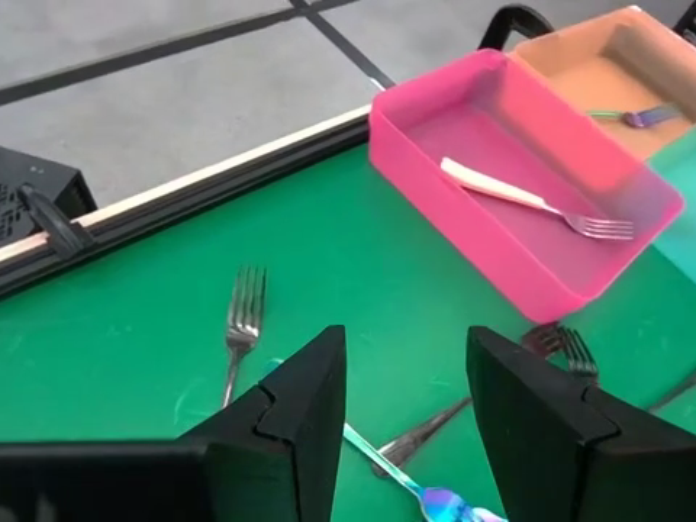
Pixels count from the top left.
- The thin dark fork located at column 248, row 296, left of the hand or right of it? Tell me briefly.
- Left, I think.
